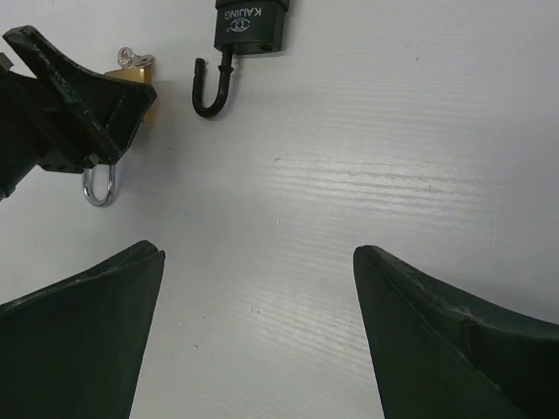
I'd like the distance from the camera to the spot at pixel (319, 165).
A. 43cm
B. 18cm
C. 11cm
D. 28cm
D. 28cm
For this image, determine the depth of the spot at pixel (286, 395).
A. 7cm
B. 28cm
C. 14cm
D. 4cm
B. 28cm
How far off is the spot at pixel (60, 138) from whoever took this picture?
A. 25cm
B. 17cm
A. 25cm
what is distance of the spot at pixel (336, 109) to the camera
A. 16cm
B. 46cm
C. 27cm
C. 27cm
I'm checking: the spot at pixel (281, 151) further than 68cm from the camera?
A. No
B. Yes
A. No
